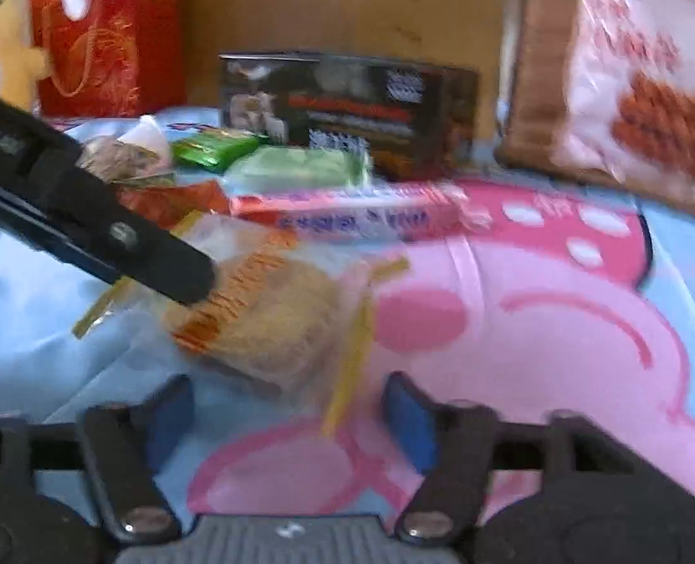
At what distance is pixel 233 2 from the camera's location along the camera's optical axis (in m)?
0.517

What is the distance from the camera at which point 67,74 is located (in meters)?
0.504

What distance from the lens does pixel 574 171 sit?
37.5 centimetres

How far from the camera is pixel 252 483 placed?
0.404 feet

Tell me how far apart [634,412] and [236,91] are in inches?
13.25

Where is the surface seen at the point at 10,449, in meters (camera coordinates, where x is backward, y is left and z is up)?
(-0.064, 0.057, -0.030)

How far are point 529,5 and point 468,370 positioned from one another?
1.418 ft

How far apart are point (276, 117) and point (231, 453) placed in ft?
0.897

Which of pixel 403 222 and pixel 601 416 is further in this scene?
pixel 403 222

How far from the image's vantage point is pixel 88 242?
11.0cm

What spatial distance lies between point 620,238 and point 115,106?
0.562m

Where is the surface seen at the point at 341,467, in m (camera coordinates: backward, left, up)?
(-0.130, 0.001, -0.053)

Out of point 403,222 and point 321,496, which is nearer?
point 321,496

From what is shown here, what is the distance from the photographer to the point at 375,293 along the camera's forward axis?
206 millimetres

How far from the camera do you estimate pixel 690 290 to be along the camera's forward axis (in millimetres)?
222

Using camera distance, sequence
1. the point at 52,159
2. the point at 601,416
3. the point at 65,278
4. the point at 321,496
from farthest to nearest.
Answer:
the point at 65,278 > the point at 601,416 > the point at 321,496 > the point at 52,159

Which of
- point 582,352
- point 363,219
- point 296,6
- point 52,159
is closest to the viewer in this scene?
point 52,159

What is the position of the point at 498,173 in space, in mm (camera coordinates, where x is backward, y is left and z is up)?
(-373, -125, 87)

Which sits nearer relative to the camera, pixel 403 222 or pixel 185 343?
pixel 185 343

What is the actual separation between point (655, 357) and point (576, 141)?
0.973 feet

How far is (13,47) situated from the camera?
1.492ft

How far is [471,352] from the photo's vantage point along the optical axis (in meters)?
0.176

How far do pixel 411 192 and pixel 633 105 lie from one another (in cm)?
26.1
